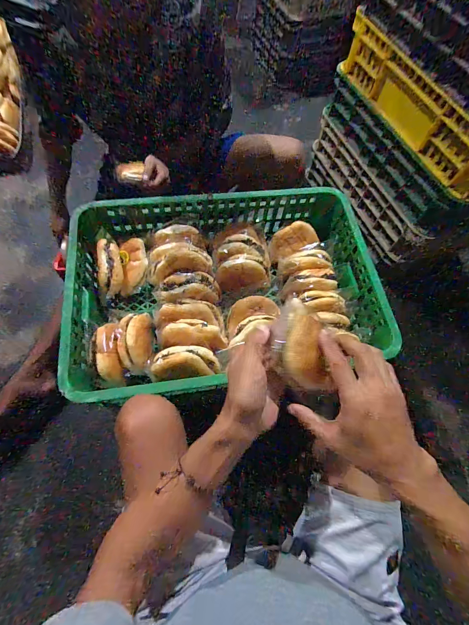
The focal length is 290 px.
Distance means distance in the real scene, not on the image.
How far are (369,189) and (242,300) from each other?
0.64 meters

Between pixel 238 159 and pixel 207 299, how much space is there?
42.3cm

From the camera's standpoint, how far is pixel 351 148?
951 mm

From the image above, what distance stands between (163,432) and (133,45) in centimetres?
74.1

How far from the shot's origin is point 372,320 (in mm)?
610

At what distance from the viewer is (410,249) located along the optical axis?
0.87 m

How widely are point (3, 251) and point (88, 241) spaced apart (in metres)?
0.17

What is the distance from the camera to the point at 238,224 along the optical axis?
2.336 ft

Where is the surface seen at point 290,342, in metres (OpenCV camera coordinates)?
(0.062, 0.034, 0.326)

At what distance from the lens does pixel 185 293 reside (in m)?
0.63

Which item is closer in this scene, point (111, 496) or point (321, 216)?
point (111, 496)

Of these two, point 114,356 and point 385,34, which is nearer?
point 114,356

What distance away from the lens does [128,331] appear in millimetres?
576

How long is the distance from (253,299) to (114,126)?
0.47m

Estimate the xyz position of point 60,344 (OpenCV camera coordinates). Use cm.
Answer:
(-29.9, 5.4, 50.0)

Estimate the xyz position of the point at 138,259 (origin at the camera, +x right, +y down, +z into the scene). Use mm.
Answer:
(-221, -122, 671)

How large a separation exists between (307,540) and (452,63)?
3.224ft

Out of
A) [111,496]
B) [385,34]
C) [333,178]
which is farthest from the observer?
[333,178]

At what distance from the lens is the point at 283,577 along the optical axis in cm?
39.7

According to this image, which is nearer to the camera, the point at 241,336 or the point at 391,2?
the point at 241,336

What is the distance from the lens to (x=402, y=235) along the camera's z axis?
88.7 cm

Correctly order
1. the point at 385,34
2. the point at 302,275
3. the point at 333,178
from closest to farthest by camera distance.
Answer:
the point at 302,275 → the point at 385,34 → the point at 333,178

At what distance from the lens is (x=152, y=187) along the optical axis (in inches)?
26.76
